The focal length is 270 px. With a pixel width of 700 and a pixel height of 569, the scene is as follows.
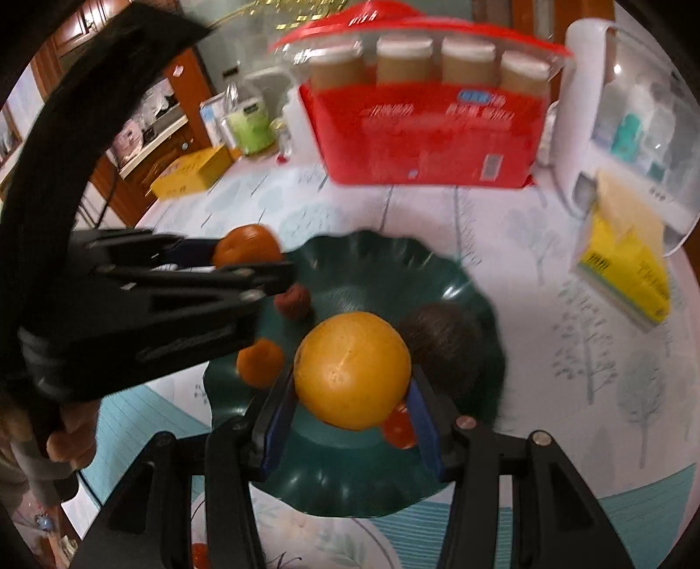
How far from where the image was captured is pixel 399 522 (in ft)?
0.467

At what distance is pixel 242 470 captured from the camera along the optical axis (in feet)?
0.200

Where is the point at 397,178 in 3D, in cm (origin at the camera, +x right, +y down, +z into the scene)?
(5.9, -15.5, 31.0)

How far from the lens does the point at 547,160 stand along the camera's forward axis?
306 millimetres

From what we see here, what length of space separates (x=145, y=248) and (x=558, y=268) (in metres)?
0.352

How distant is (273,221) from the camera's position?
1.073 ft

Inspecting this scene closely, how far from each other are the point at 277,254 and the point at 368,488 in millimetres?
164

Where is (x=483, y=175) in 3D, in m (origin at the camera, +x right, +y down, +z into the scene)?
(0.166, -0.158, 0.279)

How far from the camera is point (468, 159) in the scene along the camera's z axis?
263 millimetres

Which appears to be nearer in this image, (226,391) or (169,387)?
(226,391)

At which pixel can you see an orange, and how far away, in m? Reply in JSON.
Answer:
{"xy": [351, 369], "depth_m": 0.096}

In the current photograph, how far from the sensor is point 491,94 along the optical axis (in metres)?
0.178

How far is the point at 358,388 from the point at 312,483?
0.389 ft

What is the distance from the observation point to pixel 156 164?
3.198 ft

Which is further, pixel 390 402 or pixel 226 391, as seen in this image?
pixel 226 391

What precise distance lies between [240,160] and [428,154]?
390mm

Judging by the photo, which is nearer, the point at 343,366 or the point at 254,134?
the point at 343,366

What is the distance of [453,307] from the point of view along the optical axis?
165 millimetres
